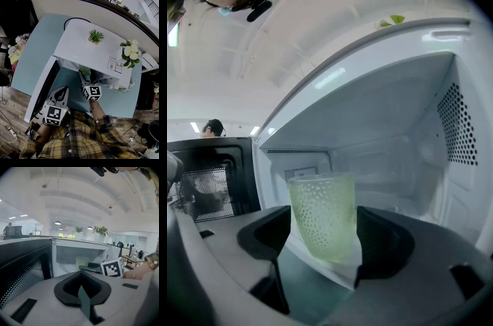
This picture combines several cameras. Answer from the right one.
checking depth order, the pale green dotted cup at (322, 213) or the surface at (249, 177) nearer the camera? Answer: The pale green dotted cup at (322, 213)
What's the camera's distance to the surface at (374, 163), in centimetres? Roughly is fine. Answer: Approx. 32cm
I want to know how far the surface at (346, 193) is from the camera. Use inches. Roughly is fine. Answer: Approx. 3in
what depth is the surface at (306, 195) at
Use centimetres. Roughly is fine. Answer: Approx. 7cm
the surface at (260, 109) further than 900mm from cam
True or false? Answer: True
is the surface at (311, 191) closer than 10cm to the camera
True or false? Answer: True
